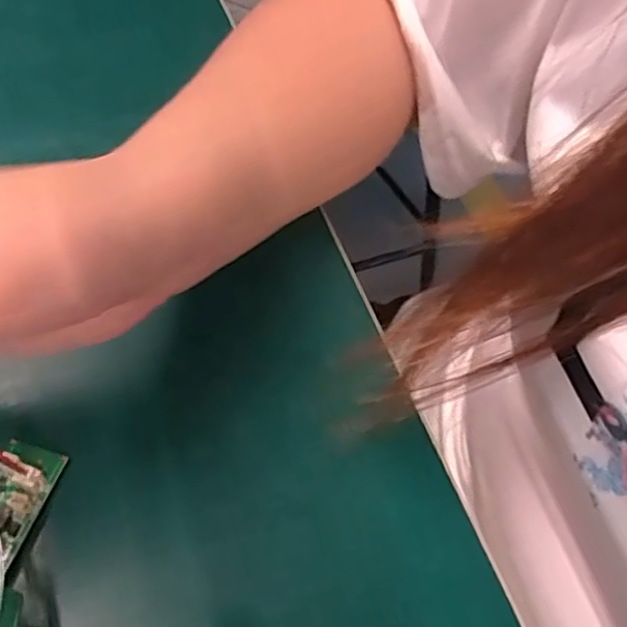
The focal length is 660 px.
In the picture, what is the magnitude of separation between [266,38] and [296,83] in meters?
0.060

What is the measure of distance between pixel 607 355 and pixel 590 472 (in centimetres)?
3.5

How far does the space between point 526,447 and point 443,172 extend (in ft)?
0.428

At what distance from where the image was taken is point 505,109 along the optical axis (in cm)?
29.0

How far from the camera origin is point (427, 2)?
11.05 inches

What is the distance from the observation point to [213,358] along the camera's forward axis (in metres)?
0.250

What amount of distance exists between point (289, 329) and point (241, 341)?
1.9 cm

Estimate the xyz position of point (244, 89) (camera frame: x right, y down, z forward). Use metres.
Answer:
(-0.026, -0.078, 0.228)

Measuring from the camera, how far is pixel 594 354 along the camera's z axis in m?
0.194

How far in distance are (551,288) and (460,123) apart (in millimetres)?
125

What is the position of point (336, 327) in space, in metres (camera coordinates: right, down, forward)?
(0.005, 0.005, 0.259)

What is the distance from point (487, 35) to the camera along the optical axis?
0.278m

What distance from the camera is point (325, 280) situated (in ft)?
0.870

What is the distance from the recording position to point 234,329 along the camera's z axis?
0.255 metres

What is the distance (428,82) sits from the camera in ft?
0.965

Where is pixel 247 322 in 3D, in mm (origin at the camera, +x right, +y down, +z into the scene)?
(-28, 3, 257)

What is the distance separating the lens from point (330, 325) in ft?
0.853
